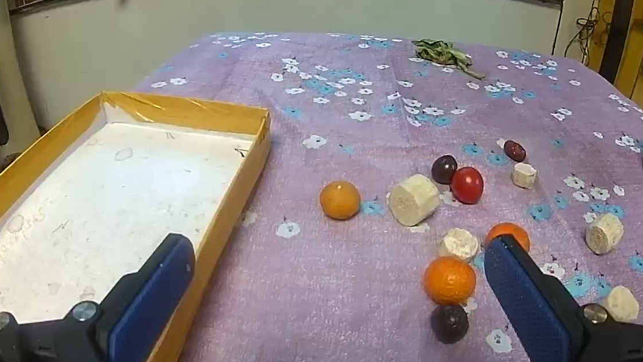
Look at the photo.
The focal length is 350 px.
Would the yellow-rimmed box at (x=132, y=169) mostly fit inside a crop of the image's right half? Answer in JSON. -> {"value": "no"}
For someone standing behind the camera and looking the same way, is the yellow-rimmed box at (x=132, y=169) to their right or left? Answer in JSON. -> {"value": "left"}
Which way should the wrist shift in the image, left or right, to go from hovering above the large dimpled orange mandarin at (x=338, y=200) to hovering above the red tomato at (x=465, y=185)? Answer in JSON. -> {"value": "right"}
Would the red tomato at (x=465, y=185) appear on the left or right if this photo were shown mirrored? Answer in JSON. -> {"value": "left"}
